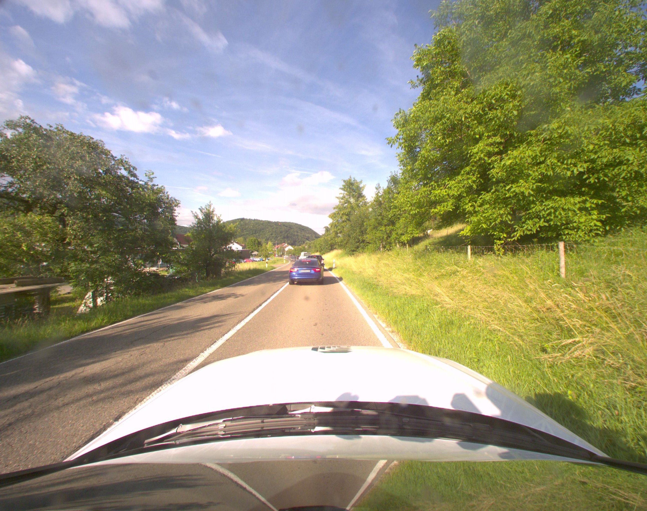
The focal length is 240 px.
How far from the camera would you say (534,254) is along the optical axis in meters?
8.31

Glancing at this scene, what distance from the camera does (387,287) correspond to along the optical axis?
10.3 metres

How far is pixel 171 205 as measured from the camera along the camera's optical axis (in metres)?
10.7

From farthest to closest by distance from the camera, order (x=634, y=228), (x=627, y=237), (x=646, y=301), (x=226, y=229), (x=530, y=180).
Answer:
1. (x=226, y=229)
2. (x=634, y=228)
3. (x=627, y=237)
4. (x=530, y=180)
5. (x=646, y=301)

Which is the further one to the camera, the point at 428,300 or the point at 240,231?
the point at 240,231

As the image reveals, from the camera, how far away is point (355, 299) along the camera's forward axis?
27.2 ft

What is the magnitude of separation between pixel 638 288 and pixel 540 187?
578 cm

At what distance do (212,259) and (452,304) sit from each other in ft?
48.1

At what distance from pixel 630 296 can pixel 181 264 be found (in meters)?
18.1

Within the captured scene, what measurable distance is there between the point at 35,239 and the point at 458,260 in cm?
1243

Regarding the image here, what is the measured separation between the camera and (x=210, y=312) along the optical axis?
21.2 ft

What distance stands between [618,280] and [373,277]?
10029 mm

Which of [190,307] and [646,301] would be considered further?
[190,307]

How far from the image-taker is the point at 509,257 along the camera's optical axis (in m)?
7.98

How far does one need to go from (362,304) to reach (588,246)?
7.69m

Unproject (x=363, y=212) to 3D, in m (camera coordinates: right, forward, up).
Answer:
(5.12, 35.30, 5.92)

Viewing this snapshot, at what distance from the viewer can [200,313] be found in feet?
21.3

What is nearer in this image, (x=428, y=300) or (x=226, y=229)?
(x=428, y=300)

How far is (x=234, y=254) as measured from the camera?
710 inches

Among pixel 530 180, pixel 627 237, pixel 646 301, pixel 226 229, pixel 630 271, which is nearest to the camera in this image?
pixel 646 301

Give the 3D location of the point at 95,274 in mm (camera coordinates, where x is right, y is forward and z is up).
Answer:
(-8283, 8623, -726)

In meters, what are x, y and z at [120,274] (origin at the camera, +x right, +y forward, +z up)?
(-7.63, 8.89, -0.75)

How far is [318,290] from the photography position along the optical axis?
34.4 feet
